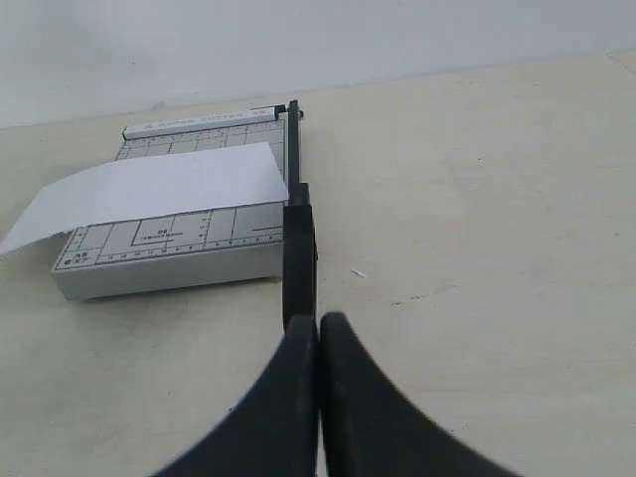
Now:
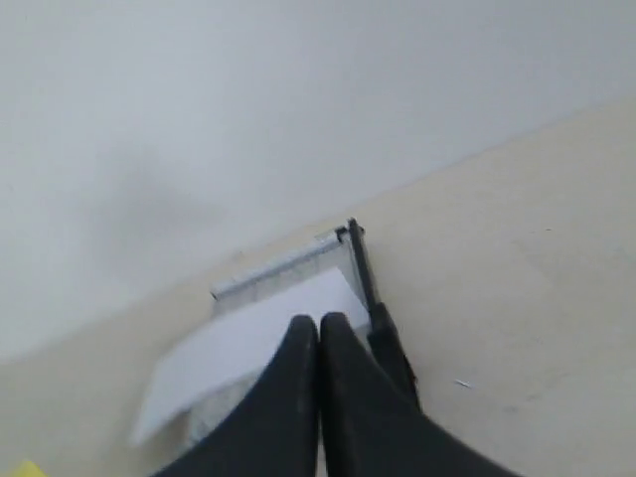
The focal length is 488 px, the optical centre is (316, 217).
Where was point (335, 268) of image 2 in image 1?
[264, 143]
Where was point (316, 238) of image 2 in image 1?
[252, 109]
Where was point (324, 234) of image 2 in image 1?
[261, 108]
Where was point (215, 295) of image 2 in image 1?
[126, 137]
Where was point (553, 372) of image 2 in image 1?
[443, 280]
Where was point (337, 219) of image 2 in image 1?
[279, 97]
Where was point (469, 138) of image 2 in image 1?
[432, 53]
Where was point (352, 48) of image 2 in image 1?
out of view
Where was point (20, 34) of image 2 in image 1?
out of view
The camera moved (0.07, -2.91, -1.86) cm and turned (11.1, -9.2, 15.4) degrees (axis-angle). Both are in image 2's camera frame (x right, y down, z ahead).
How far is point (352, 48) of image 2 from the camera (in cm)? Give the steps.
In image 1: out of view, so can't triangulate
Depth ~ 60.8 cm
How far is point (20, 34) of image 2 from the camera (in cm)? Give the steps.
In image 1: out of view, so can't triangulate
Depth ~ 58.8 cm
